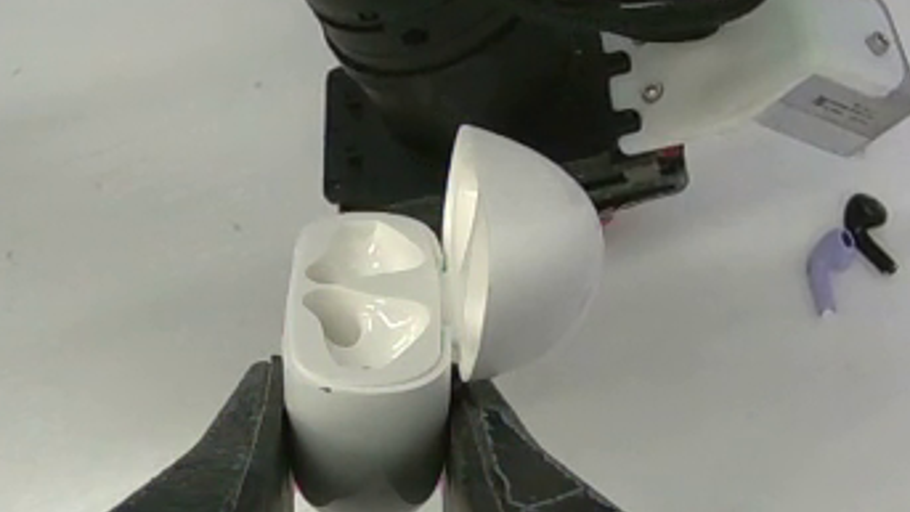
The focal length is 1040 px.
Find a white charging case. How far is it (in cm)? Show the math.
Location: (396, 309)
Edge pixels: (295, 446), (544, 157)
Span in the image = √((544 − 295)² + (446 − 157)²) = 381 px
Actual span ≈ 4.7 cm
Distance = focal length × actual span ÷ span in the image = 1040 × 4.7 ÷ 381 = 12.8 cm
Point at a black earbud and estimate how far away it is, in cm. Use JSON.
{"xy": [868, 210], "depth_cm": 38.7}
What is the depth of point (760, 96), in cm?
24.8
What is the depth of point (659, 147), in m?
0.264
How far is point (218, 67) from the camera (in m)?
0.446
